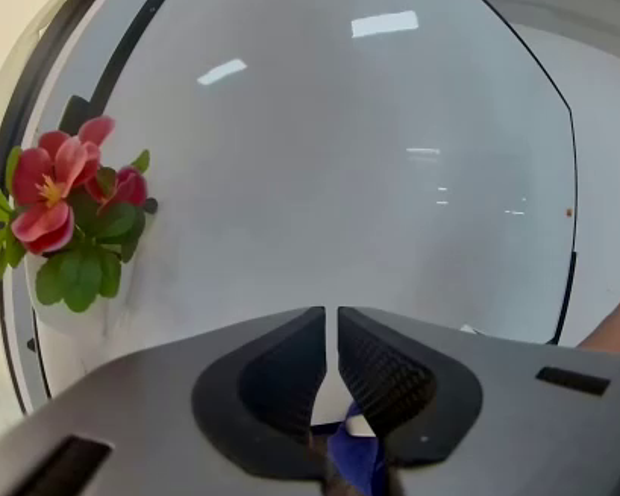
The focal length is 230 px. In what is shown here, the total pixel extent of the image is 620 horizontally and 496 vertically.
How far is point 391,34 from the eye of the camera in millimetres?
208

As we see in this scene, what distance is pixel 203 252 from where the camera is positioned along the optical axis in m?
0.21

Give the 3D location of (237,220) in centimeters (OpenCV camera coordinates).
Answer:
(-6.8, -2.4, 21.0)

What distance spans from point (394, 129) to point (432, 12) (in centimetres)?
26.2

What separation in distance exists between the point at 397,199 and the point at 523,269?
1.311ft

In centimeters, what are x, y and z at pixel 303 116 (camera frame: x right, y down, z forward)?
(-0.9, -13.2, 20.5)

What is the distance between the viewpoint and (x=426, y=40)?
0.737 ft

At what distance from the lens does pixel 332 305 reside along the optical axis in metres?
0.25

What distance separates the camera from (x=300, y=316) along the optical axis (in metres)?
0.10

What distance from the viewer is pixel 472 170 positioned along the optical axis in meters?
0.29

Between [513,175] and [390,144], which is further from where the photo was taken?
[513,175]

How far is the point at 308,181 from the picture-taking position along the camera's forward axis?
0.22m

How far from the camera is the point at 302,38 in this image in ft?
0.61

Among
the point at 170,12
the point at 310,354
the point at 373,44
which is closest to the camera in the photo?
the point at 310,354

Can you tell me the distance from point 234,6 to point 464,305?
518 millimetres

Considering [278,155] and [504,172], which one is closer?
[278,155]

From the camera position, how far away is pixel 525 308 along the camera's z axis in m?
0.42

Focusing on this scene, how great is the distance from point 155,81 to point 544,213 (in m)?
0.78

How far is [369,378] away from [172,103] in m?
0.25

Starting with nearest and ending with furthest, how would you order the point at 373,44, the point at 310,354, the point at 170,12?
the point at 310,354 → the point at 170,12 → the point at 373,44

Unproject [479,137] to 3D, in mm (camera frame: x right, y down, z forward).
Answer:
(281, -172, 285)

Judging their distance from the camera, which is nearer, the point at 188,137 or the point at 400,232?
the point at 188,137

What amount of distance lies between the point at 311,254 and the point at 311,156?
3.90 inches
